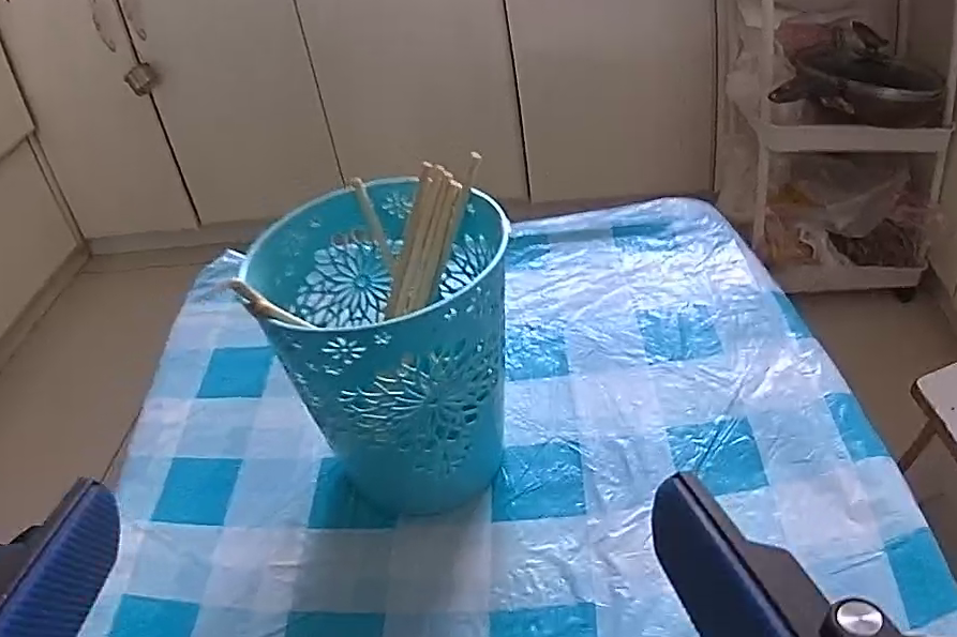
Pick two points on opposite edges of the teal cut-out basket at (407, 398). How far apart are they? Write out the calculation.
Real size ~ 11.1 cm
Opposite edges: (274, 350), (502, 354)
Apparent size = sqrt((502 - 274)**2 + (354 - 350)**2) = 228 px
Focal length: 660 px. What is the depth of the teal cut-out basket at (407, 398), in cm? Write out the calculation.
Depth = focal length * real size / apparent size = 660 * 11.1 / 228 = 32.1 cm
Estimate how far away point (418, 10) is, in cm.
106.7
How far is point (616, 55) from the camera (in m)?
1.034
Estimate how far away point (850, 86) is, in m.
0.739
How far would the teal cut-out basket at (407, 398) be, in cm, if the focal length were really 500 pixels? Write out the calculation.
Depth = focal length * real size / apparent size = 500 * 11.1 / 228 = 24.3 cm
